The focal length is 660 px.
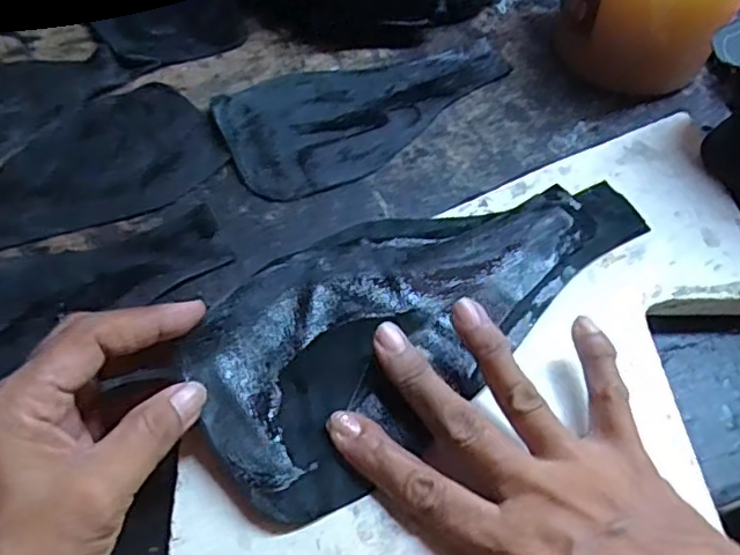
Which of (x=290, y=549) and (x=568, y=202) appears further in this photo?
(x=568, y=202)

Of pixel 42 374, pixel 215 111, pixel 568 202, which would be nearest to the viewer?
pixel 42 374

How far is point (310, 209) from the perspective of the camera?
38.5 cm

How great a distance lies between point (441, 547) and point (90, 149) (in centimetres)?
30.2

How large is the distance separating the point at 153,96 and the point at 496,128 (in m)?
0.228

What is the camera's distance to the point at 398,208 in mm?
394

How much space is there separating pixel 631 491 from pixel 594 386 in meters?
0.048

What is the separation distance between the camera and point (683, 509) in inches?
9.65

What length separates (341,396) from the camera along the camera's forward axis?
11.13 inches

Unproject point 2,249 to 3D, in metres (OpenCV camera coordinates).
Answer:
(-0.196, -0.015, 0.348)

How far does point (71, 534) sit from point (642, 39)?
1.430 feet

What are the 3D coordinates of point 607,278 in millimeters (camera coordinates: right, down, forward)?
(124, 0, 348)

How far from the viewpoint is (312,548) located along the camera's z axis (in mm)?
255

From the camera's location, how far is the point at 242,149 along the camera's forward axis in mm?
404

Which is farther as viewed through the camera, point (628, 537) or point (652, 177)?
point (652, 177)

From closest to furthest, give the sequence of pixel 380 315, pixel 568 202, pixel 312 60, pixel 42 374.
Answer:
pixel 42 374
pixel 380 315
pixel 568 202
pixel 312 60

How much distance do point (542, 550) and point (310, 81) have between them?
333 millimetres

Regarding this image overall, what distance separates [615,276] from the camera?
347 millimetres

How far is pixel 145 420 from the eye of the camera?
24.0cm

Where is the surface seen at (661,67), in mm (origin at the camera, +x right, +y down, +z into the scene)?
(201, -144, 459)

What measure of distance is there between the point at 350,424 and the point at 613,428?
4.21 inches

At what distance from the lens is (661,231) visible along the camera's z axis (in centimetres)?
36.4

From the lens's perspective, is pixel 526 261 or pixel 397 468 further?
pixel 526 261
